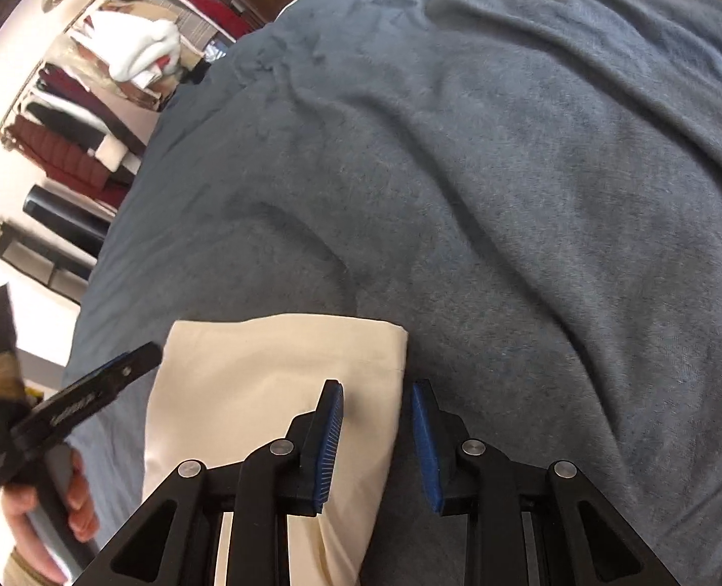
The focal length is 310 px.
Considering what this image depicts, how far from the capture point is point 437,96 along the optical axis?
162 millimetres

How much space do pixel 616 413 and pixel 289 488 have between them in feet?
0.33

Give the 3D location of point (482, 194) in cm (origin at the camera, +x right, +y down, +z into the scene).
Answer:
(5.3, -4.4, 12.4)

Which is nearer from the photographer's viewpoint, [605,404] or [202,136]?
[605,404]

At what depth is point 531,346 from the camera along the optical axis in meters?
0.10

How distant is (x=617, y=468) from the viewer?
6.3 centimetres

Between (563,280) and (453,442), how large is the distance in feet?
0.23

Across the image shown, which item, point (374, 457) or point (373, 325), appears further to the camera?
point (373, 325)

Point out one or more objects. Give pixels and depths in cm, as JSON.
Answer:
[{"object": "bedspread", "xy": [524, 183], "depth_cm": 11.6}]

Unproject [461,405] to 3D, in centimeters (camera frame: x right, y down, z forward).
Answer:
(3.7, 4.1, 10.6)

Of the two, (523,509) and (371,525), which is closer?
(523,509)

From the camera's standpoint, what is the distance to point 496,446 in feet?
0.30

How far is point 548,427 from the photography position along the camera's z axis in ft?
0.28

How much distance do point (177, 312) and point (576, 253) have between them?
0.31 metres

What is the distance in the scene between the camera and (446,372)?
113 millimetres

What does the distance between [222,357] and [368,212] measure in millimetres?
121

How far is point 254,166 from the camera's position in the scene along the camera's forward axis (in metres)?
0.27

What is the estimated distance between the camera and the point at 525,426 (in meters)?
0.09
